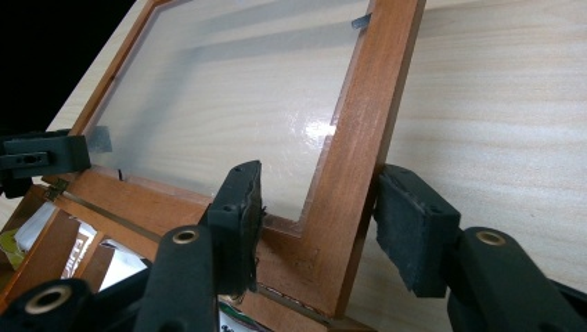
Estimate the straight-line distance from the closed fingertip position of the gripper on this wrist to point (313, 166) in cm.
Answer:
5.4

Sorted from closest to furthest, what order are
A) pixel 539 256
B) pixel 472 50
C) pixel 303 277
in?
1. pixel 303 277
2. pixel 539 256
3. pixel 472 50

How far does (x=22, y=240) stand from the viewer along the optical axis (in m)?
0.200

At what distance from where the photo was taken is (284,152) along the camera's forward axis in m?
0.183

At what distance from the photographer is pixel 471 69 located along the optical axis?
147 millimetres

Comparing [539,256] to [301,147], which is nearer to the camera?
[539,256]

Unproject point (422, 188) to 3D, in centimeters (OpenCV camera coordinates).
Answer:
(3.3, 0.6, 7.6)

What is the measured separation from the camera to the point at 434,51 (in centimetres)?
16.3

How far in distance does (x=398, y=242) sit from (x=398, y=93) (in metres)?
0.045

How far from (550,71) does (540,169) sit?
0.047 metres

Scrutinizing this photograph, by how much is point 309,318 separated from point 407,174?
0.151 feet

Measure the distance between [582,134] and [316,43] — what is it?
157 mm

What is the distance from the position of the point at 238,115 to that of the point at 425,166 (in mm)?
136

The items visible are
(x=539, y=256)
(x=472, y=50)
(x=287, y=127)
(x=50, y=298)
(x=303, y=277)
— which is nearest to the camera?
(x=50, y=298)

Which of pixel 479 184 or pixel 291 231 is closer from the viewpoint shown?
pixel 291 231

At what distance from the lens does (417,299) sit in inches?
4.57

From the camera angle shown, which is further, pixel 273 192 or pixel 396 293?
pixel 273 192

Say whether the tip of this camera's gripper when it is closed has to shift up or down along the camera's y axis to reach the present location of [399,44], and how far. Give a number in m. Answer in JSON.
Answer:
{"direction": "up", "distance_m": 0.046}

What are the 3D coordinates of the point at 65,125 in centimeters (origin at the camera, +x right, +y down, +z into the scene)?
(-30.5, -5.4, 40.0)

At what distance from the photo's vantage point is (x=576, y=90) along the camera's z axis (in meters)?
0.121

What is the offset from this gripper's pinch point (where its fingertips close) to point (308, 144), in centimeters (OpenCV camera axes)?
(0.0, -1.9, 6.4)

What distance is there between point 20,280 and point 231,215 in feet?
0.617

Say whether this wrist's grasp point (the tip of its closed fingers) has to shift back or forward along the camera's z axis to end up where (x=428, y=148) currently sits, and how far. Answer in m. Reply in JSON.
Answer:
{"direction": "forward", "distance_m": 0.028}

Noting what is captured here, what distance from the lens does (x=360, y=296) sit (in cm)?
12.6

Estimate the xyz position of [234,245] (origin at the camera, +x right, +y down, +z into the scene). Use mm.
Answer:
(-14, 19, 72)

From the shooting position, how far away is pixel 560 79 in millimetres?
126

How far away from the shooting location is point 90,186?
0.608ft
